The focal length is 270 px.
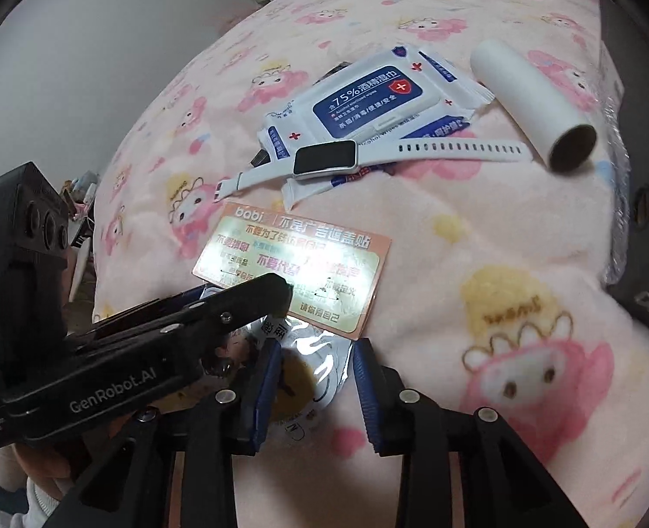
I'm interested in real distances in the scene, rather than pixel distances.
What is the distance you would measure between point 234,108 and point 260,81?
0.05 m

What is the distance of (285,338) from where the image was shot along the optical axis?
0.443ft

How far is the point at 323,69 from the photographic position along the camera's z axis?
224 millimetres

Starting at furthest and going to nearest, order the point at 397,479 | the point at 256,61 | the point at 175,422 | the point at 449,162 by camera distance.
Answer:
the point at 256,61
the point at 449,162
the point at 397,479
the point at 175,422

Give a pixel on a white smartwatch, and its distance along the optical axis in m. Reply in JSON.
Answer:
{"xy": [326, 158], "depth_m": 0.161}

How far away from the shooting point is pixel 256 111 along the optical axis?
24.0 centimetres

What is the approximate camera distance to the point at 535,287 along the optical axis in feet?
0.29

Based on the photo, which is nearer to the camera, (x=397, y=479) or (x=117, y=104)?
(x=397, y=479)

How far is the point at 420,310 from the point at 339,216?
6.9 centimetres

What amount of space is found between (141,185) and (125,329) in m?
0.28

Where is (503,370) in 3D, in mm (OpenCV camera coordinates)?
(74, 43, 86)

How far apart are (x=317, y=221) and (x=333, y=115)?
0.09 meters

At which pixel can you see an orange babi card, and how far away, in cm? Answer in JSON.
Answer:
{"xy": [298, 265], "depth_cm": 14.6}

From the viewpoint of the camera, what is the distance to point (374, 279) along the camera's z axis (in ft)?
0.41

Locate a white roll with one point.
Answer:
(534, 104)

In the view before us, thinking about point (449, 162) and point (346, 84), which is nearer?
point (449, 162)

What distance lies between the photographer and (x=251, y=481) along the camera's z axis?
0.11 meters

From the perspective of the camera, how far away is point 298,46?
270 mm

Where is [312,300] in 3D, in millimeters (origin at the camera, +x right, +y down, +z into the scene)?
(-6, 18, 136)

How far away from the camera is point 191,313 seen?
9.2 centimetres
